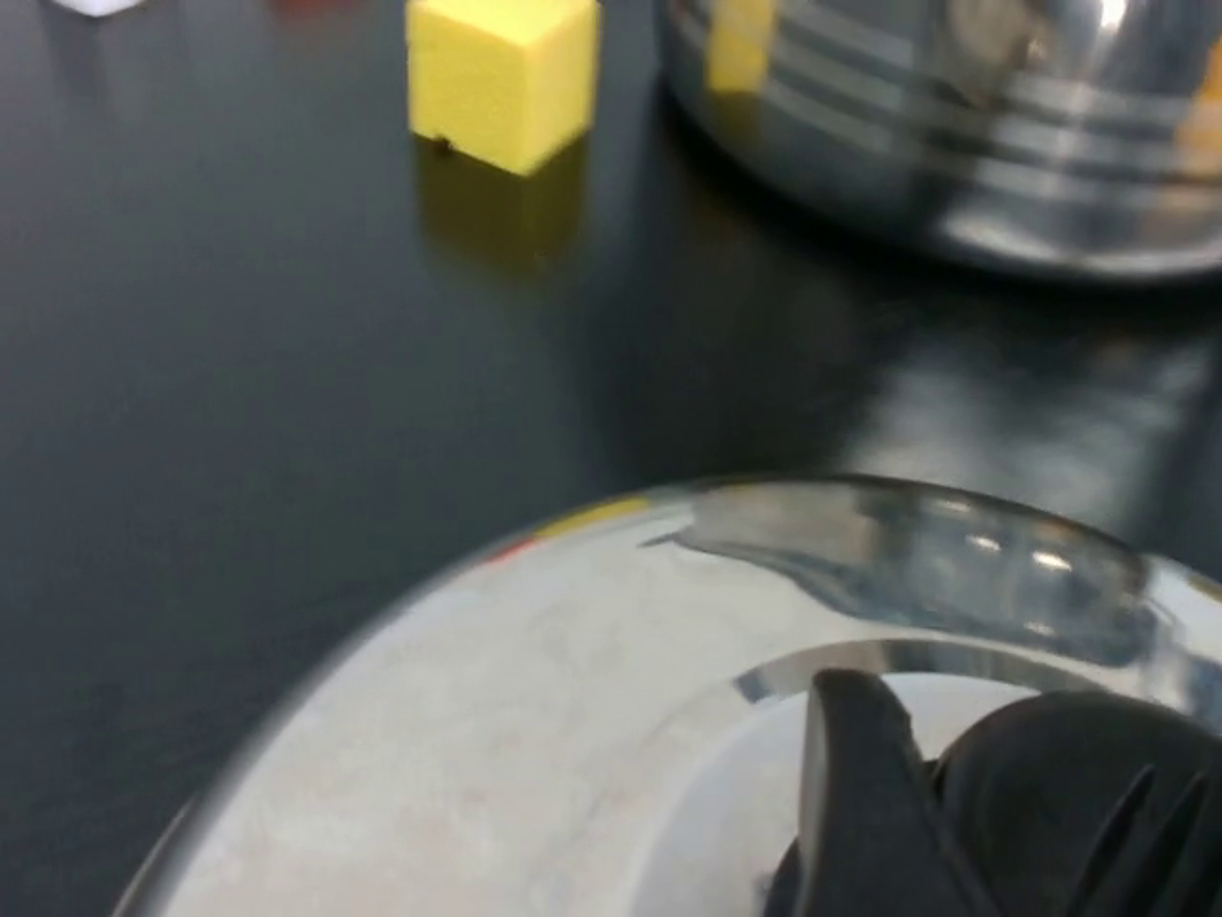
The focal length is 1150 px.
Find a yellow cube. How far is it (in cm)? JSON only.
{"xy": [499, 67], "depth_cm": 31.3}
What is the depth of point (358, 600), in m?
0.21
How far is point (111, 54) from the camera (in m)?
0.36
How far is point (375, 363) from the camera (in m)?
0.27
